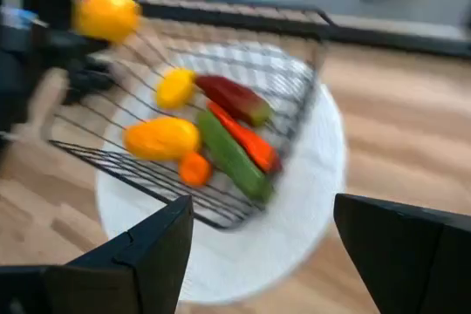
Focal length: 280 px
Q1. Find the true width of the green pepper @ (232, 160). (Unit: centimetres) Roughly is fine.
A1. roughly 4cm

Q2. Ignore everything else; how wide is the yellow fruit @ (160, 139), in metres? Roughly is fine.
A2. roughly 0.06m

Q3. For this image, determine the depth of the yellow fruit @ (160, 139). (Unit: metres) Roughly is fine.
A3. roughly 0.36m

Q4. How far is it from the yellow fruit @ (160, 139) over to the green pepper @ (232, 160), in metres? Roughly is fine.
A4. roughly 0.10m

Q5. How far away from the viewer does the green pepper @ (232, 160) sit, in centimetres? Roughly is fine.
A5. roughly 34cm

